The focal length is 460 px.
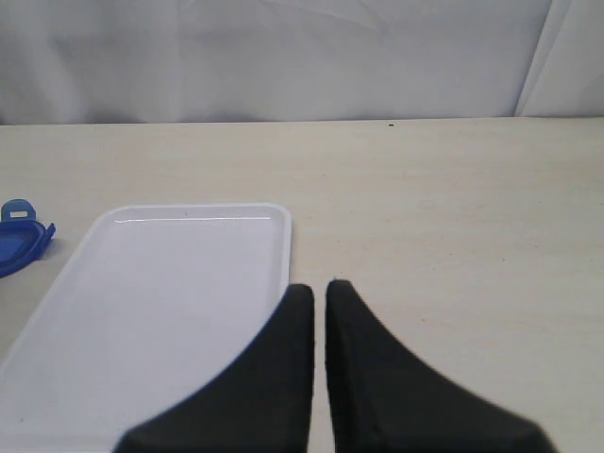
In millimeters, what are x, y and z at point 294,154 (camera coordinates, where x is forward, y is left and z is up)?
(625, 8, 74)

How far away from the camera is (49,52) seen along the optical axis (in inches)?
26.08

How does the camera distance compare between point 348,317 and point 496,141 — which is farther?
point 496,141

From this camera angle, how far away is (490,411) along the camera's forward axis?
0.06 metres

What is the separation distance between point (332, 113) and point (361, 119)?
45 mm

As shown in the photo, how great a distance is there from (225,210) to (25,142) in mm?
372

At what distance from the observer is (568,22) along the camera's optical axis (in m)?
0.60

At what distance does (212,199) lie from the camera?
1.762 ft

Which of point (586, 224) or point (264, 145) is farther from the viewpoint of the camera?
point (264, 145)

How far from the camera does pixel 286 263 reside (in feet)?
1.40

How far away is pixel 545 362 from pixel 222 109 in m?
0.54

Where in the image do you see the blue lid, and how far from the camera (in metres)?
[17, 240], 0.466 metres

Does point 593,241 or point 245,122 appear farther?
point 245,122

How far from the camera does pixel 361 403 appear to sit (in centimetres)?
6.3

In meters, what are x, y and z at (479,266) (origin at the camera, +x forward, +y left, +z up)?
(0.429, -0.165, -0.052)

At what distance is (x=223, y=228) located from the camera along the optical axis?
1.604 feet

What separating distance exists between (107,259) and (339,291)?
397mm

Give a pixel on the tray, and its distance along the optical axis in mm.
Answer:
(159, 303), 402 mm

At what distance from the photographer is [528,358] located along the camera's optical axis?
0.35 m
